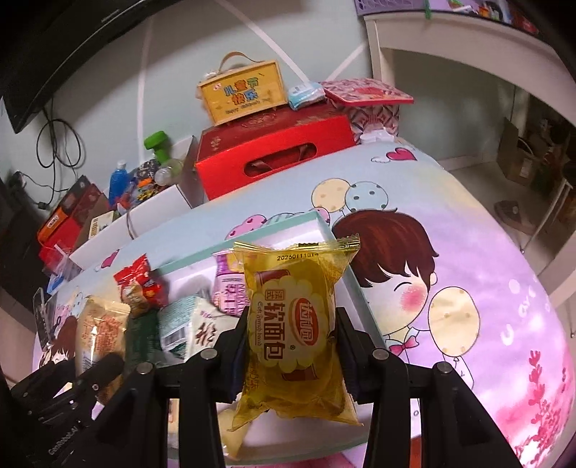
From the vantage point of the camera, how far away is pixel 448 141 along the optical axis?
2.488ft

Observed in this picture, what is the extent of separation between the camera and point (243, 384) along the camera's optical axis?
0.079 m

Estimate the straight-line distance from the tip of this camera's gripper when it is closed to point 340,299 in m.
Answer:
0.091

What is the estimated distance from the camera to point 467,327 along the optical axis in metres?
0.148

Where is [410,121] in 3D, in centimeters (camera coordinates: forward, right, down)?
(66.8, 46.8, -52.4)

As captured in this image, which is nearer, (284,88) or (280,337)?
(280,337)

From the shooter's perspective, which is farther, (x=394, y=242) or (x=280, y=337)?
(x=394, y=242)

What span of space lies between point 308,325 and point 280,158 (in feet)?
1.309

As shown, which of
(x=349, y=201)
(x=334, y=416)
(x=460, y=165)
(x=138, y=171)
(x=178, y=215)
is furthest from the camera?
(x=460, y=165)

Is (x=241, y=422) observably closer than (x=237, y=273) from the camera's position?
Yes

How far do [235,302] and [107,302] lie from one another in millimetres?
116

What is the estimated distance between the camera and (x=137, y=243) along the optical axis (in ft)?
1.166

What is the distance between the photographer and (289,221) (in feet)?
0.837

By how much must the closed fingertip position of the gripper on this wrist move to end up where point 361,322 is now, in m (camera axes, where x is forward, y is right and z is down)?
(0.057, 0.062, 0.025)

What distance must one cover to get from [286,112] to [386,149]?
274 millimetres

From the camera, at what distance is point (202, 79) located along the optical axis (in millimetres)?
398

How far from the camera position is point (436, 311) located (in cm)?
16.7

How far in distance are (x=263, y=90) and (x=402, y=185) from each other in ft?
1.380

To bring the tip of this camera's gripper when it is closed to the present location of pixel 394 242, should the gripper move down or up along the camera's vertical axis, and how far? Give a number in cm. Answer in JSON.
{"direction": "up", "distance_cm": 4.9}

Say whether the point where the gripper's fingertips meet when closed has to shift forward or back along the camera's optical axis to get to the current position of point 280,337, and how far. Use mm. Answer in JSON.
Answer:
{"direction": "back", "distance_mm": 43}

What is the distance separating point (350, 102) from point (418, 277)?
387 mm

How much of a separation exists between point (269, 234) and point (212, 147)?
29.9 cm

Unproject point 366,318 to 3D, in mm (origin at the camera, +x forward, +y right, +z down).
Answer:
(174, 63, 54)

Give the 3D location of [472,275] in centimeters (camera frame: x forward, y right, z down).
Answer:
(17.3, 18.7, 2.2)

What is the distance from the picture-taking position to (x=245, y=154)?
399 millimetres

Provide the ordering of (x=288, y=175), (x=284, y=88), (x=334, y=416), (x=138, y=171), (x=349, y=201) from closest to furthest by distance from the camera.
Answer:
(x=334, y=416)
(x=349, y=201)
(x=288, y=175)
(x=284, y=88)
(x=138, y=171)

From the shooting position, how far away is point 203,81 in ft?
1.279
